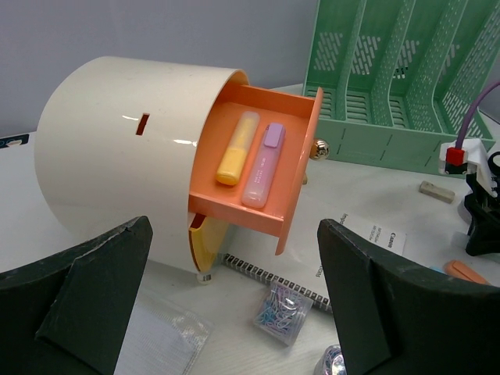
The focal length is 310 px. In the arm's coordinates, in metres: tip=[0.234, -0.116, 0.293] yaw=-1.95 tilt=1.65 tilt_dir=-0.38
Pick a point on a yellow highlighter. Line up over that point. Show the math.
Yellow highlighter: at (236, 149)
Where the gripper would land: (233, 373)
Offset right in the image ~ -0.002 m
Offset up in the image ~ 0.161 m
Image right, in the arm's axes = (cos(yaw), sin(yaw)) = (cos(-1.95), sin(-1.95)) = (-0.370, -0.929)
Image up, in the arm's axes = (-sin(yaw), cos(yaw)) = (0.929, -0.370)
Move = offset right * image right + offset up * image up = -0.002 * (-0.370, -0.929) + 0.161 * (0.929, -0.370) = (0.150, -0.058) m
Goal = tip + move = (0.234, -0.116) + (0.150, -0.058) = (0.384, -0.174) m
Length of the move = sqrt(0.150**2 + (-0.058)**2) = 0.161 m
Lined up already (within 0.02 m)? 0.161 >= 0.02, so no
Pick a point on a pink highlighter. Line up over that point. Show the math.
Pink highlighter: at (263, 164)
Where the gripper would land: (233, 373)
Offset right in the image ~ 0.026 m
Offset up in the image ~ 0.143 m
Image right, in the arm's axes = (cos(yaw), sin(yaw)) = (cos(-1.95), sin(-1.95)) = (-0.370, -0.929)
Image up, in the arm's axes = (-sin(yaw), cos(yaw)) = (0.929, -0.370)
Move = offset right * image right + offset up * image up = 0.026 * (-0.370, -0.929) + 0.143 * (0.929, -0.370) = (0.123, -0.077) m
Goal = tip + move = (0.234, -0.116) + (0.123, -0.077) = (0.357, -0.193) m
Length of the move = sqrt(0.123**2 + (-0.077)**2) = 0.145 m
Lined up already (within 0.02 m)? 0.145 >= 0.02, so no
